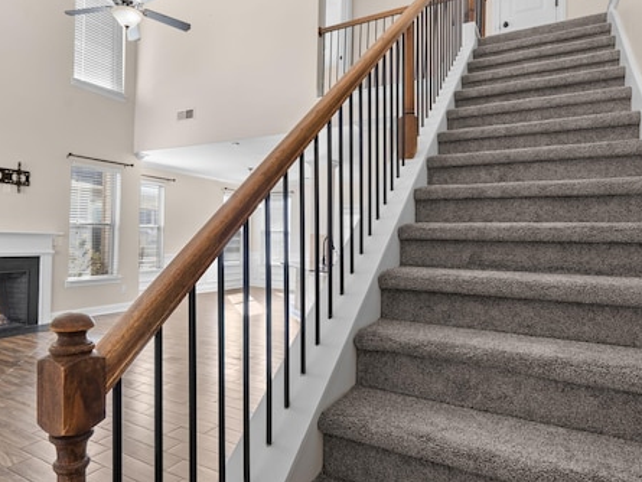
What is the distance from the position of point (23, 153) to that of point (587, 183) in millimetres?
5813

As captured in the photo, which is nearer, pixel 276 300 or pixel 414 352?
pixel 414 352

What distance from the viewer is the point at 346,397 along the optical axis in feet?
4.77

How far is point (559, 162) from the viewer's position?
2135mm

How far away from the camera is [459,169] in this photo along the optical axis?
2326 mm

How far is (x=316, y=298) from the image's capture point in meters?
1.52

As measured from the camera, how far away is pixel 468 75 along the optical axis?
10.6 feet

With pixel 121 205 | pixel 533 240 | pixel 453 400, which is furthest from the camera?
pixel 121 205

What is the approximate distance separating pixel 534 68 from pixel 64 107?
17.8 ft

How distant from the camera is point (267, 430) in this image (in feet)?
4.10

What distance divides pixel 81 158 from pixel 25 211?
40.8 inches

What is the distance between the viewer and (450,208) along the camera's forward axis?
212 centimetres

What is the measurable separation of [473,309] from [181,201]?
24.3 ft

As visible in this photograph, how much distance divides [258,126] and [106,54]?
2728mm

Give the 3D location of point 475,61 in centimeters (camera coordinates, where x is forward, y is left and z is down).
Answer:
(348, -114, -133)

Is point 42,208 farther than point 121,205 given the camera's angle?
No

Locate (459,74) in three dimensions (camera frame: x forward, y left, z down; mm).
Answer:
(3234, -948, -1152)

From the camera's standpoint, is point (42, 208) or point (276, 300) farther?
point (276, 300)

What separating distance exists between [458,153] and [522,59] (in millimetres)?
1340

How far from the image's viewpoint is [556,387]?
1313 millimetres

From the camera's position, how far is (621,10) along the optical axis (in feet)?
9.91

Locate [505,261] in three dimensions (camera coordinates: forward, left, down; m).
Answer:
(1.82, -0.71, 0.08)

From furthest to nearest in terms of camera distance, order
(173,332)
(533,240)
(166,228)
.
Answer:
(166,228) → (173,332) → (533,240)
